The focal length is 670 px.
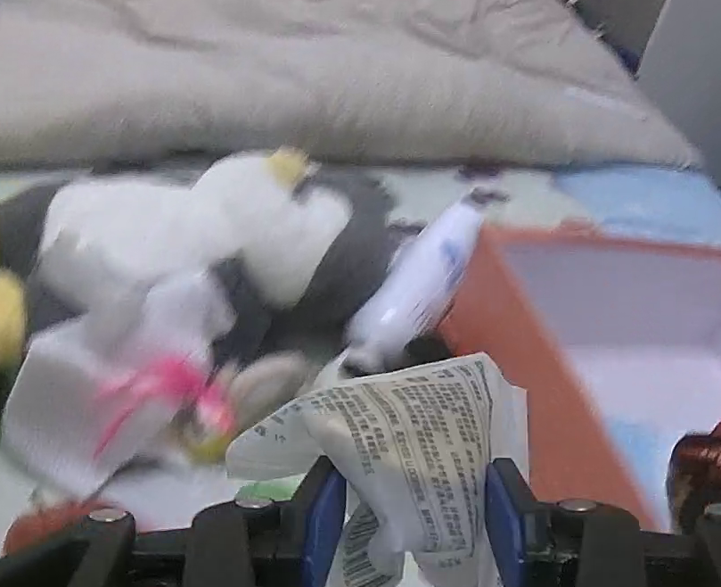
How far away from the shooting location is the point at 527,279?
502 millimetres

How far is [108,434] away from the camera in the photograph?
0.360m

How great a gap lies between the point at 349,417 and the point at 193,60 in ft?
2.180

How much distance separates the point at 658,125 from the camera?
1057 mm

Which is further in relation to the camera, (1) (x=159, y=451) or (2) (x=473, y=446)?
(1) (x=159, y=451)

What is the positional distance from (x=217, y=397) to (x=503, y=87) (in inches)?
22.72

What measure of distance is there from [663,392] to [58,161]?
604 millimetres

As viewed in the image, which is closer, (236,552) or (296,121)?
(236,552)

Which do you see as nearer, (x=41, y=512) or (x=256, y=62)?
(x=41, y=512)

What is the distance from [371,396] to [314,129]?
22.30 inches

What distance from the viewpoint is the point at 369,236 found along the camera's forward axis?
0.483 metres

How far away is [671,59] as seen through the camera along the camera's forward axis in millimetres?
1863

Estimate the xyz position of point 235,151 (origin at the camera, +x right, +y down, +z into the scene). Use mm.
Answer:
(-127, -144, 659)

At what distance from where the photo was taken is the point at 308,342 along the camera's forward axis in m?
0.511

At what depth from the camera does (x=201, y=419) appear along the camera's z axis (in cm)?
38.6

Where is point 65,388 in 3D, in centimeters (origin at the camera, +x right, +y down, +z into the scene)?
(-16.4, 5.1, 34.1)

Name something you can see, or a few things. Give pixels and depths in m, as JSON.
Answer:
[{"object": "white bottle-shaped toy", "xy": [419, 284], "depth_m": 0.509}, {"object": "grey blanket", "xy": [257, 53], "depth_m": 0.741}, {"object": "red packet", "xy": [718, 464], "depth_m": 0.178}, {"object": "crumpled white packet", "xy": [419, 464], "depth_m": 0.142}, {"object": "orange box", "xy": [711, 328], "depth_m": 0.592}]

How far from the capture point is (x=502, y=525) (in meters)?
0.116
